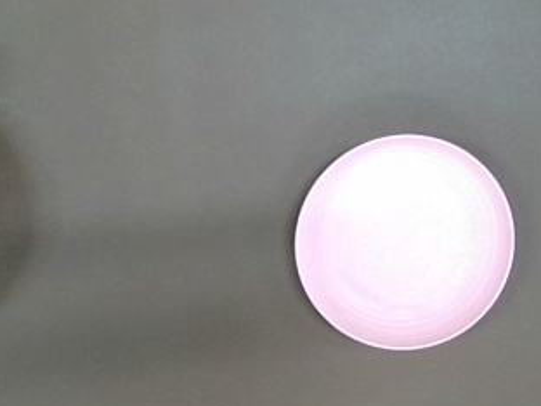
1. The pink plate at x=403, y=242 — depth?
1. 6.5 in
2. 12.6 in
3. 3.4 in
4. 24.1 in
4.
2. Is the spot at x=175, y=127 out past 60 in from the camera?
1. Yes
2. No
2.
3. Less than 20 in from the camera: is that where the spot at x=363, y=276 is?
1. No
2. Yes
1.
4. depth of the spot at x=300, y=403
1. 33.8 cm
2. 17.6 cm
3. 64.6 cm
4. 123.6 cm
3.
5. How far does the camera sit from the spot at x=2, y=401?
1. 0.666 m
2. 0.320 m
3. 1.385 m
1.
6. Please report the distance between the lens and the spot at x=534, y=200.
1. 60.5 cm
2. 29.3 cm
1.
